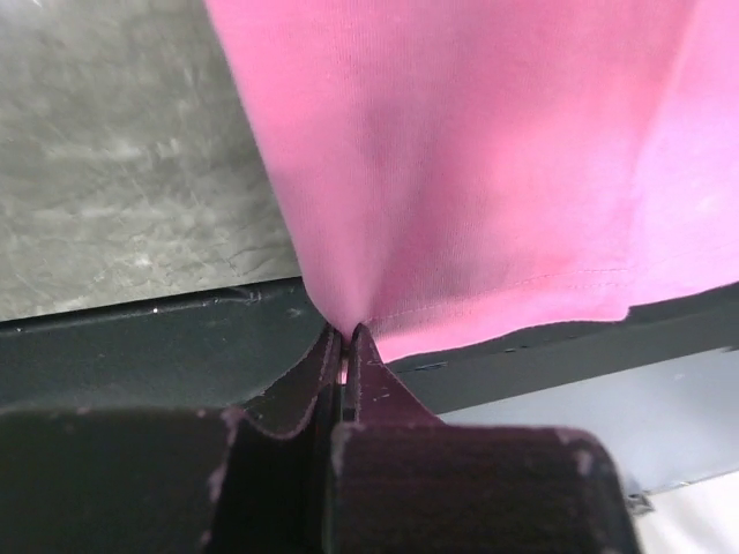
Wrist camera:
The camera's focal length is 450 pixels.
[request] Is the separation between pixel (x=319, y=377) and the camera under 5 centimetres?
[reply] nope
[request] Please identify which of pixel (x=231, y=426) and pixel (x=647, y=392) is nearest the camera.
[reply] pixel (x=231, y=426)
[request] what is distance between pixel (x=528, y=191) and pixel (x=277, y=529)
Report lengths in centimetres. Leave out the unit.
[reply] 12.3
